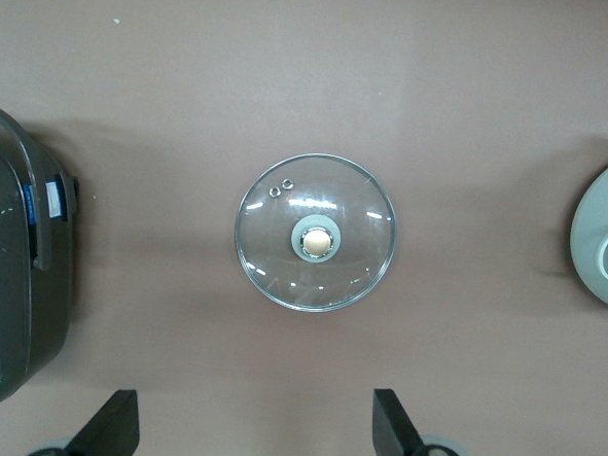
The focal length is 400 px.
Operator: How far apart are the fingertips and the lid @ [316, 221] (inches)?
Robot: 16.5
